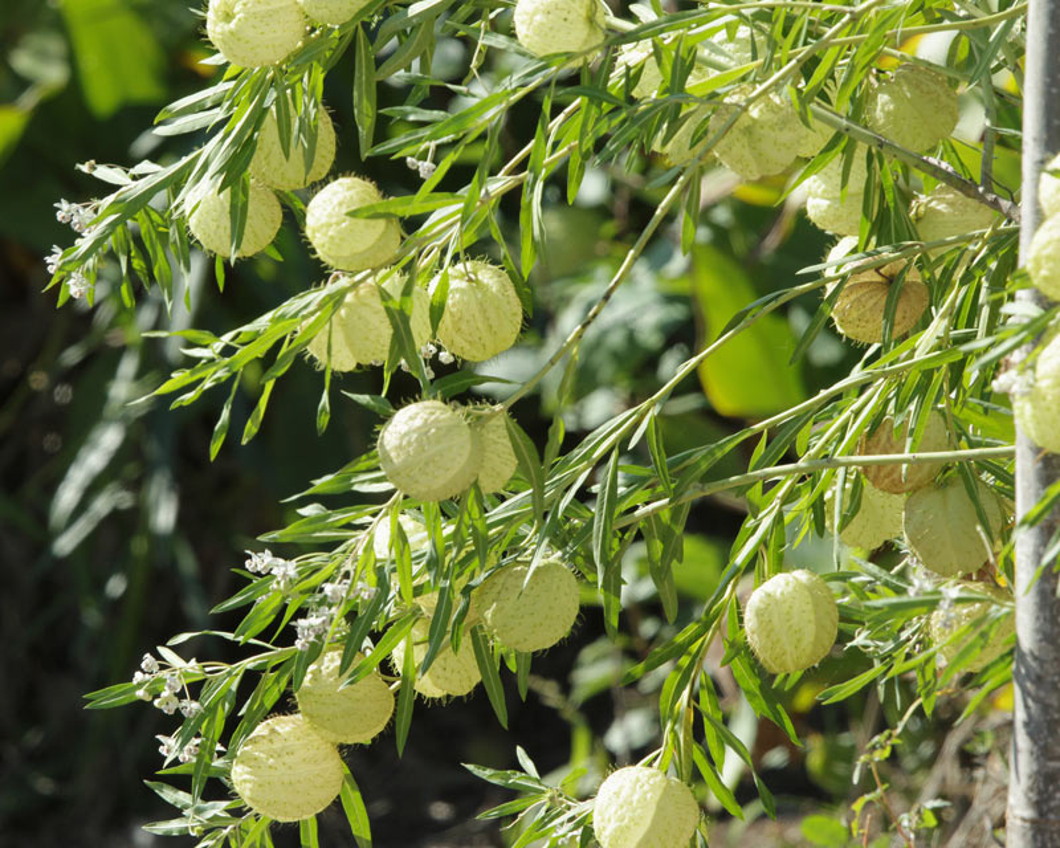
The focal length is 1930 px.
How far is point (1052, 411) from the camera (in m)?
0.98
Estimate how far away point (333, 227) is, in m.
1.14
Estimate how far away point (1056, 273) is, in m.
0.98
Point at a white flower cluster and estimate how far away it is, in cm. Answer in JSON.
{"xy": [167, 689], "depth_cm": 120.5}
